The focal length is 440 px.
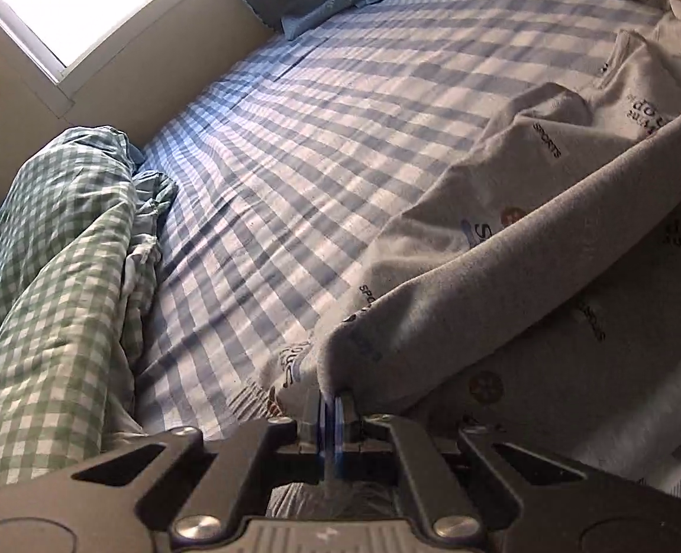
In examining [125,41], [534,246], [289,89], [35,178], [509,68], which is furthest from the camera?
[125,41]

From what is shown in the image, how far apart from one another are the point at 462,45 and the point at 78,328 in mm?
482

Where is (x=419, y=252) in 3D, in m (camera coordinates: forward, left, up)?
(0.224, -0.040, 0.013)

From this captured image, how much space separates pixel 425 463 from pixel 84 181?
0.555m

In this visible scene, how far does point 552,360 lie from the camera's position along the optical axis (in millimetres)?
165

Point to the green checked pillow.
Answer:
(16, 298)

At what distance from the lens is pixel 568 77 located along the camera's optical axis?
0.304 metres

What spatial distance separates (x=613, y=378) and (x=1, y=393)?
0.416 metres

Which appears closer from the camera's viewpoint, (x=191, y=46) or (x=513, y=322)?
(x=513, y=322)

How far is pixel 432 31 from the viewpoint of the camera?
20.07 inches

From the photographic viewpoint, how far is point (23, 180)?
0.521m

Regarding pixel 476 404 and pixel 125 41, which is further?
pixel 125 41

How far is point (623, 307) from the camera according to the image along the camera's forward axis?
166 mm

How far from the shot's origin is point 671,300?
158 mm

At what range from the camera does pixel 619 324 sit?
0.537ft

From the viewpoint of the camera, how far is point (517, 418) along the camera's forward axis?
161 millimetres

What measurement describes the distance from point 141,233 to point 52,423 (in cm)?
32.0

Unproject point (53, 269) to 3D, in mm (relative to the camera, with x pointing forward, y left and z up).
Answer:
(374, 288, 9)
